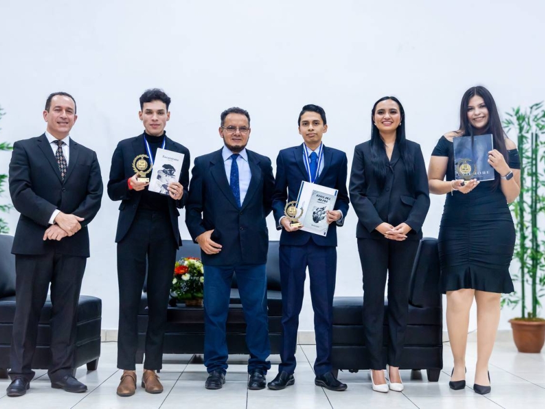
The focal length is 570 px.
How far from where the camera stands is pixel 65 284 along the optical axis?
335 centimetres

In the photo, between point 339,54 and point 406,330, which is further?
point 339,54

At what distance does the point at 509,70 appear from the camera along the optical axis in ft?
19.3

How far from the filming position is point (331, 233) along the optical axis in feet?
11.2

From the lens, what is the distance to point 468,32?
19.3 ft

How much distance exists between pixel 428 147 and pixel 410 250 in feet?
9.10

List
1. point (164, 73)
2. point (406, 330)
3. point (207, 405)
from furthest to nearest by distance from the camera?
1. point (164, 73)
2. point (406, 330)
3. point (207, 405)

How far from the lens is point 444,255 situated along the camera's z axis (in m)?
3.51

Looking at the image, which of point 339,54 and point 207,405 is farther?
point 339,54

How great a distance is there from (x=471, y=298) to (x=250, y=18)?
3.71 metres

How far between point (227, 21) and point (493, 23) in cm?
275

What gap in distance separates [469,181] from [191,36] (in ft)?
11.6

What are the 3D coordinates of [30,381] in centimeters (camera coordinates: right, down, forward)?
(-150, 110, 349)

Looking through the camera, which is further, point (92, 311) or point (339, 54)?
point (339, 54)

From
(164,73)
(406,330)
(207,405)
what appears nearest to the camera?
(207,405)

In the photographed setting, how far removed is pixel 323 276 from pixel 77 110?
3591 millimetres

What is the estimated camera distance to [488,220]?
339 cm

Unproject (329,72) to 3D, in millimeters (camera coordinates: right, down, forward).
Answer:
(589, -1358, 5827)

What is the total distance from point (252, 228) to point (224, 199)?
0.80 ft

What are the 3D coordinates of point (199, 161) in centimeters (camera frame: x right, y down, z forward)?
(-46, -27, 352)

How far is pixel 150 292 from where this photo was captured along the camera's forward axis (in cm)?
333

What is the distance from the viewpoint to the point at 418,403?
3.07m

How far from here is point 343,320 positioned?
3.69m
